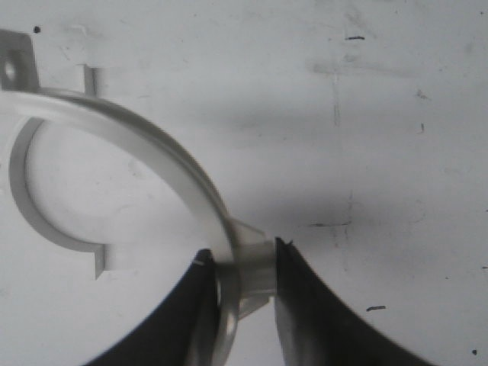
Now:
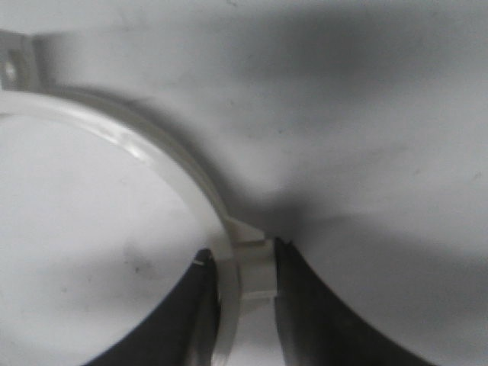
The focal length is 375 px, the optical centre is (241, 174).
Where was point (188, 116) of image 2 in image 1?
[161, 108]
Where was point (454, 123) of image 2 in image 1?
[271, 118]
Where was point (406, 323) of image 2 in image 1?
[254, 208]
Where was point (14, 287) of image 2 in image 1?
[72, 182]
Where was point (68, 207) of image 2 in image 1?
[103, 145]
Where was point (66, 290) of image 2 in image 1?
[97, 185]
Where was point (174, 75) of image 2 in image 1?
[156, 90]
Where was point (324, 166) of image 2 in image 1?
[218, 133]
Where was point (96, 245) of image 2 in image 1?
[114, 163]
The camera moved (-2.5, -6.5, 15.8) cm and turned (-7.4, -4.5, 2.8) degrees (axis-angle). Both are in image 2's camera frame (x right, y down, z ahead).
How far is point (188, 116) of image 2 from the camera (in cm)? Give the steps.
In image 1: (161, 108)
Lens distortion: small
Without the rotation = (161, 108) rotated by (7.4, 4.5, -2.8) degrees = (185, 61)
Disparity in y = 61 - 116 = -55 px
Pixels from centre = 61 - 174 = -113 px
Depth = (focal length * move down - pixels from centre * move ahead) / disparity = (375 * (-6.5) - (-113) * 15.8) / (-55) = (-2437.5 - (-1785.4)) / (-55) = -652.1 / (-55) = 11.9 cm
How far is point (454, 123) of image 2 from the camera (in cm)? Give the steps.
In image 1: (271, 118)
Lens distortion: small
Without the rotation = (271, 118) rotated by (7.4, 4.5, -2.8) degrees = (298, 64)
Disparity in x = 298 - 454 = -156 px
Pixels from centre = 298 - 241 = 57 px
Depth = (focal length * move right - pixels from centre * move ahead) / disparity = (375 * (-2.5) - 57 * 15.8) / (-156) = (-937.5 - 900.6) / (-156) = -1838.1 / (-156) = 11.8 cm
